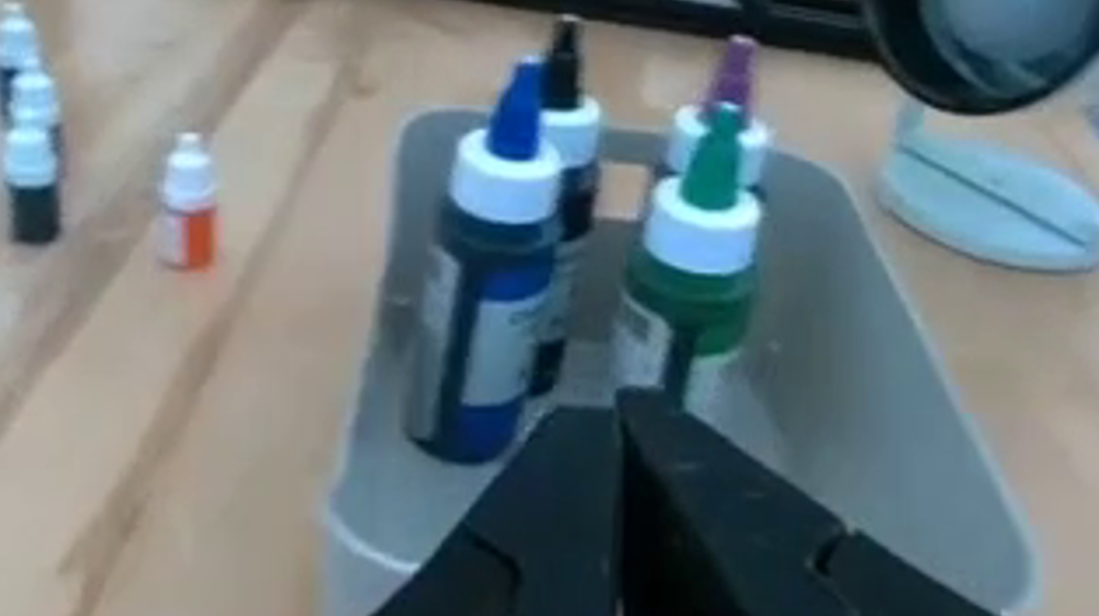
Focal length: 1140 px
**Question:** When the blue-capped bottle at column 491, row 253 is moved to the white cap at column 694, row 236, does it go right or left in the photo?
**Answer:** Right

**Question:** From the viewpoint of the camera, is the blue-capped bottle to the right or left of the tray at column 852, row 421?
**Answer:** Left

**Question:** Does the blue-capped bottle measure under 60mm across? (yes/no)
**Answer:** Yes

